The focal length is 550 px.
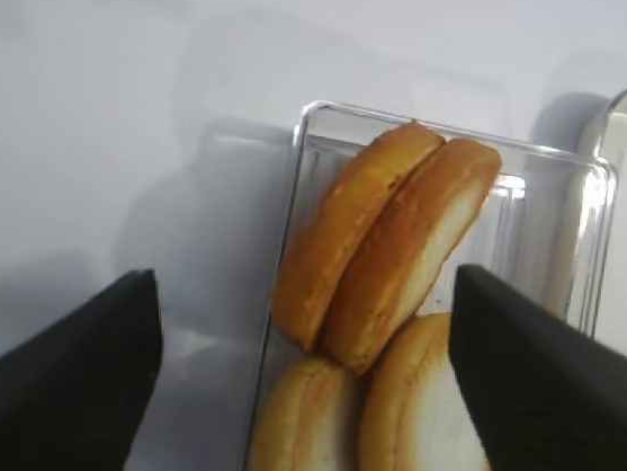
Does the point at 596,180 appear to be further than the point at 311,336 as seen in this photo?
Yes

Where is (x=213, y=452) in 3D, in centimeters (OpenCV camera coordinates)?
(-4.5, 9.6, 25.3)

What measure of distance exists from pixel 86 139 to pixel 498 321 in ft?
0.656

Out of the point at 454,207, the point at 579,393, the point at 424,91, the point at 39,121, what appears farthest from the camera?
the point at 424,91

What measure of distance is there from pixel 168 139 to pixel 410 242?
0.122 meters

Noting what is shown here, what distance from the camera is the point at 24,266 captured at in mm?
234

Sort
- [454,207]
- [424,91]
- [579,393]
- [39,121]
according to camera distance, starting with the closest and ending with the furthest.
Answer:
1. [579,393]
2. [454,207]
3. [39,121]
4. [424,91]

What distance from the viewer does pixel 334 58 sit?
0.260 meters

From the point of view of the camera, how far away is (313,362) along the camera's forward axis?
0.688 ft

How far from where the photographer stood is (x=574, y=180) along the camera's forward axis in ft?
0.925

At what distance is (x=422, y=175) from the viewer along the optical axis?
0.196 m

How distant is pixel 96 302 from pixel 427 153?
0.137 meters

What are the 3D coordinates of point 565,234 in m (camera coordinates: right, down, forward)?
(0.124, -0.001, 0.278)

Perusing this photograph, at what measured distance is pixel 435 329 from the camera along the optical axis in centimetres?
21.7

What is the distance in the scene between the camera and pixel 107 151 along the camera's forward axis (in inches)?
9.44

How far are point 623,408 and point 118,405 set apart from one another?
78mm

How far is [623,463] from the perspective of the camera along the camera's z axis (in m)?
0.064

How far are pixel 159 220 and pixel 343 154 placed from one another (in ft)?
0.297

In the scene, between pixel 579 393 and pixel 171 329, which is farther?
pixel 171 329

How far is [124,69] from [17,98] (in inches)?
1.82

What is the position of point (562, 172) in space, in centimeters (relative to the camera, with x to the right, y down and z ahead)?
(12.6, -3.2, 28.3)

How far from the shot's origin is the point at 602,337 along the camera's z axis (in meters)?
0.292

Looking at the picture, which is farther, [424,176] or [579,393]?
[424,176]
